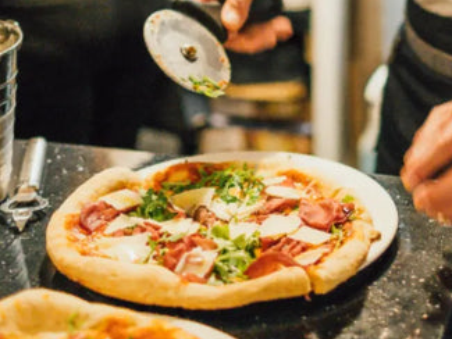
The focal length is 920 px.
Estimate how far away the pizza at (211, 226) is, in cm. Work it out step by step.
Endpoints: (44, 236), (377, 234)
Real size ~ 38.2 cm
Size in pixels = sqrt((377 - 44)**2 + (236 - 234)**2) = 333 px
Distance = focal length * real size / size in pixels = 920 * 38.2 / 333 = 105.5 cm
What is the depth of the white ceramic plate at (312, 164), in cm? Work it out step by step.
Endpoints: (148, 166), (374, 262)
Real size ~ 31.5 cm
Size in pixels = sqrt((374 - 148)**2 + (262 - 166)**2) = 246 px
Distance = focal length * real size / size in pixels = 920 * 31.5 / 246 = 117.8 cm
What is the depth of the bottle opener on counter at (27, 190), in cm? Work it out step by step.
Endpoints: (46, 141), (10, 228)
Real size ~ 11.7 cm
Size in pixels = sqrt((46 - 10)**2 + (228 - 141)**2) = 94 px
Distance = focal length * real size / size in pixels = 920 * 11.7 / 94 = 114.5 cm
